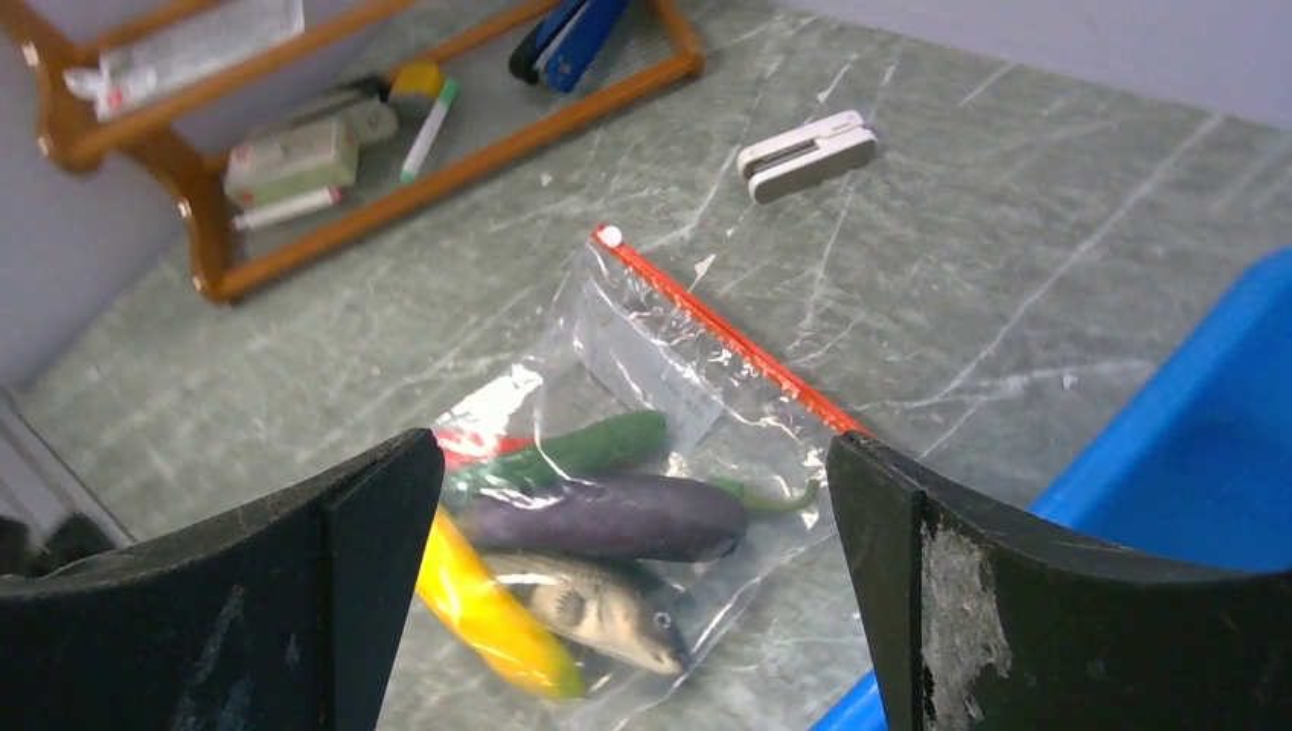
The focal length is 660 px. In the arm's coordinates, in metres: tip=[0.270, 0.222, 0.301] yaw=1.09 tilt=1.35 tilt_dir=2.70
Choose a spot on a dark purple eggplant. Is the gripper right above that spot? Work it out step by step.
Dark purple eggplant: at (630, 517)
Where the gripper would land: (744, 609)
Gap right in the picture ≈ -0.058 m
Gap up in the picture ≈ 0.045 m
Picture right, in the arm's axes = (cos(yaw), sin(yaw)) = (cos(1.09), sin(1.09)) = (0.462, 0.887)
Picture up, in the arm's axes = (-sin(yaw), cos(yaw)) = (-0.887, 0.462)
Move = gap right × picture right + gap up × picture up = -0.058 × (0.462, 0.887) + 0.045 × (-0.887, 0.462) = (-0.067, -0.031) m
Goal = tip + move = (0.270, 0.222) + (-0.067, -0.031) = (0.203, 0.191) m
Length of the move = √((-0.067)² + (-0.031)²) = 0.074 m
Lined up (within 0.02 m)? 0.074 ≥ 0.02, so no
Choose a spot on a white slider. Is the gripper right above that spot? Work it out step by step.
White slider: at (818, 151)
Where the gripper would land: (744, 609)
Gap right in the picture ≈ 0.081 m
Gap up in the picture ≈ 0.327 m
Picture right, in the arm's axes = (cos(yaw), sin(yaw)) = (cos(1.09), sin(1.09)) = (0.462, 0.887)
Picture up, in the arm's axes = (-sin(yaw), cos(yaw)) = (-0.887, 0.462)
Move = gap right × picture right + gap up × picture up = 0.081 × (0.462, 0.887) + 0.327 × (-0.887, 0.462) = (-0.253, 0.223) m
Goal = tip + move = (0.270, 0.222) + (-0.253, 0.223) = (0.017, 0.445) m
Length of the move = √((-0.253)² + 0.223²) = 0.337 m
Lined up (within 0.02 m)? 0.337 ≥ 0.02, so no
